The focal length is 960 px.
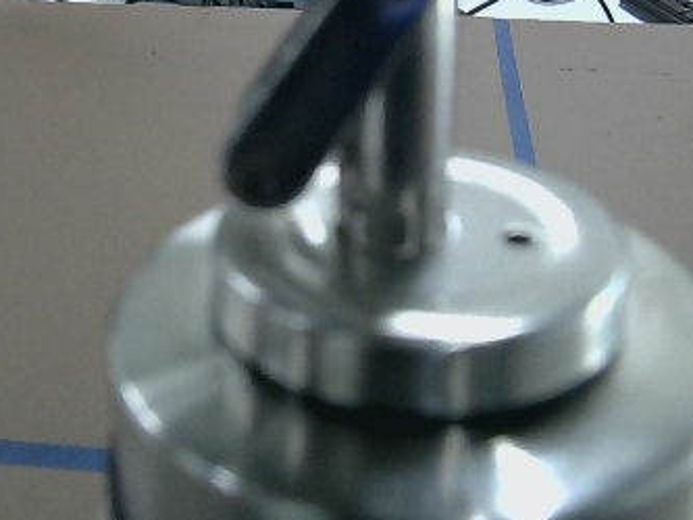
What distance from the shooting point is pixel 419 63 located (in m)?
0.128

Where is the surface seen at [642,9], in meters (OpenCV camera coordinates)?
(0.276, -0.235, 0.901)

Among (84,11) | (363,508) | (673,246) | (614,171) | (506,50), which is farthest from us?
(84,11)

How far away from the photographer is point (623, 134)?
50.6cm

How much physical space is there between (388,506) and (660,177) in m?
0.385

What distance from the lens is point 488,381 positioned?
126mm

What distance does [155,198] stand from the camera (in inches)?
17.32

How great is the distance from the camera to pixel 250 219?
14.8 centimetres

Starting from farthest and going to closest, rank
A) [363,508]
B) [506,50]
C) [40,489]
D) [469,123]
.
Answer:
1. [506,50]
2. [469,123]
3. [40,489]
4. [363,508]

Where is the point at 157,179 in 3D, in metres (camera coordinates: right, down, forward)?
(-0.090, -0.038, 0.454)

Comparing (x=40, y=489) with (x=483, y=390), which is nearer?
(x=483, y=390)

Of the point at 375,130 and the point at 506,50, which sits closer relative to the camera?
the point at 375,130

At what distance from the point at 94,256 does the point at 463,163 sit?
27.1 centimetres

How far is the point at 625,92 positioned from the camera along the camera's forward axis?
0.548 meters

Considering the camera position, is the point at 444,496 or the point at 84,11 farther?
the point at 84,11

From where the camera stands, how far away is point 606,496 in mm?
125

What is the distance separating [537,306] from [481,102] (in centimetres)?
41.7

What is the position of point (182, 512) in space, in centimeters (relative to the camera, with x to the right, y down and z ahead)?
(-2.2, 3.4, 13.0)

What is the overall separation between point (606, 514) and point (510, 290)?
0.100 ft

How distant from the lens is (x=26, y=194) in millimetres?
439

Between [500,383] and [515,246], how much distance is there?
2.4cm

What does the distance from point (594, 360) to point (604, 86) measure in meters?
0.451

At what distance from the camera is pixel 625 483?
127 mm
